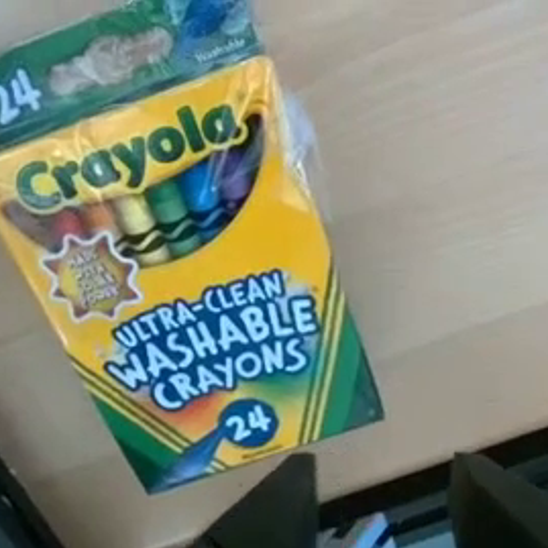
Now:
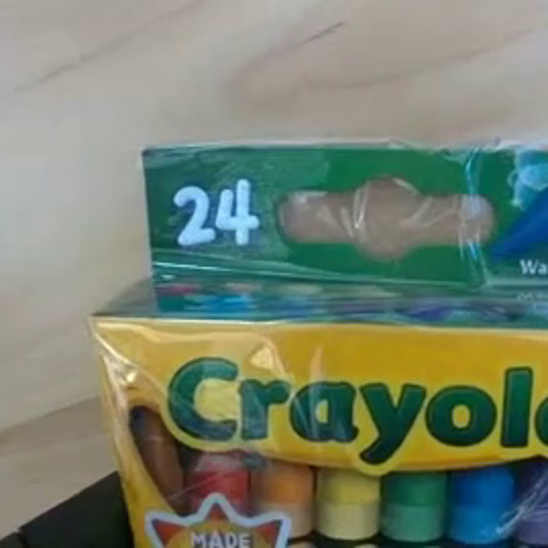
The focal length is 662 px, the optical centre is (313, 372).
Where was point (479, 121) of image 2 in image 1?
out of view
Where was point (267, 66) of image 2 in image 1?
out of view
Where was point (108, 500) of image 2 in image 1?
on the gripper
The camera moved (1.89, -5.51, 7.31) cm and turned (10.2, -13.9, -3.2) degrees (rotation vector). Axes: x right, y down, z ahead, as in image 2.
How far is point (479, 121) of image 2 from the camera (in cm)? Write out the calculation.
Match in image 1: out of view, so can't triangulate
Estimated depth ≈ 8.3 cm
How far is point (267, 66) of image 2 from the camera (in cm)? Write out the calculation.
Match in image 1: out of view, so can't triangulate
Estimated depth ≈ 8.5 cm
